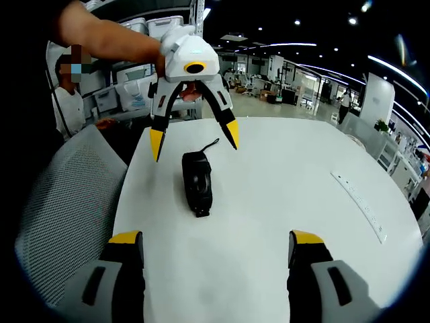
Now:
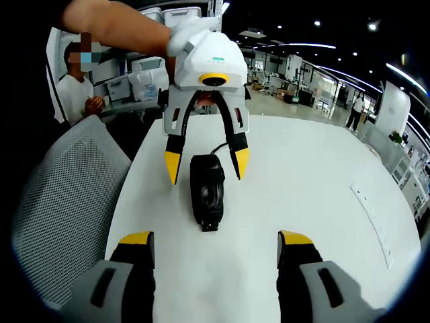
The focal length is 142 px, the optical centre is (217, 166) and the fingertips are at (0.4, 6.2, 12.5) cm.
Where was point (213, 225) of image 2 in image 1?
[205, 210]
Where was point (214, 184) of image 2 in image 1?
[203, 173]
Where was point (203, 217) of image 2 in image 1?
[196, 204]
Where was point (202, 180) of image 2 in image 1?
[192, 171]
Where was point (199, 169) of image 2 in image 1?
[189, 162]
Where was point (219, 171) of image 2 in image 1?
[206, 164]
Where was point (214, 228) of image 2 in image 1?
[206, 213]
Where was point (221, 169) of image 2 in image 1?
[207, 163]
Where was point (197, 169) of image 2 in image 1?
[188, 163]
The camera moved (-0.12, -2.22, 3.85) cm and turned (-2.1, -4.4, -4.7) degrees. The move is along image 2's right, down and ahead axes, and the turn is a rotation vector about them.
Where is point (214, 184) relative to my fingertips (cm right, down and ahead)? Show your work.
Match in image 1: (203, 173)
Lens distortion: small
Without the rotation = (203, 173) rotated by (2.1, 4.4, 4.7) degrees = (214, 167)
Shift in y = 167 − 184 = -17 px
Pixels from centre = 167 − 166 = 1 px
Depth = (focal length × move down − pixels from centre × move ahead) ÷ shift = (142 × (-2.22) − 1 × 3.85) ÷ (-17) = (-315.24 − 3.85) ÷ (-17) = -319.09 ÷ (-17) = 18.8 cm
Right of the camera = (x − centre x) × depth ÷ focal length = (214 − 217) × 18.8 ÷ 142 = -0.4 cm
Down from the camera = (y − centre y) × depth ÷ focal length = (184 − 166) × 18.8 ÷ 142 = 2.4 cm
From the fingertips = (right, down, depth) − fingertips = (-0.4, 2.4, 18.8) − (0.4, 6.2, 12.5) = (-0.8, -3.8, 6.3) cm
Between the fingers? no
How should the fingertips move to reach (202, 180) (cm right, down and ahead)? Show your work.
Match in image 1: (192, 171)
Lens distortion: small
Without the rotation = (192, 171) rotated by (2.1, 4.4, 4.7) degrees = (203, 164)
Shift in y = 164 − 180 = -16 px
Pixels from centre = 164 − 166 = -2 px
Depth = (focal length × move down − pixels from centre × move ahead) ÷ shift = (142 × (-2.22) − (-2) × 3.85) ÷ (-16) = (-315.24 − (-7.7)) ÷ (-16) = -307.54 ÷ (-16) = 19.2 cm
Right of the camera = (x − centre x) × depth ÷ focal length = (202 − 217) × 19.2 ÷ 142 = -2.0 cm
Down from the camera = (y − centre y) × depth ÷ focal length = (180 − 166) × 19.2 ÷ 142 = 1.9 cm
From the fingertips = (right, down, depth) − fingertips = (-2.0, 1.9, 19.2) − (0.4, 6.2, 12.5) = (-2.4, -4.3, 6.7) cm
Between the fingers? no
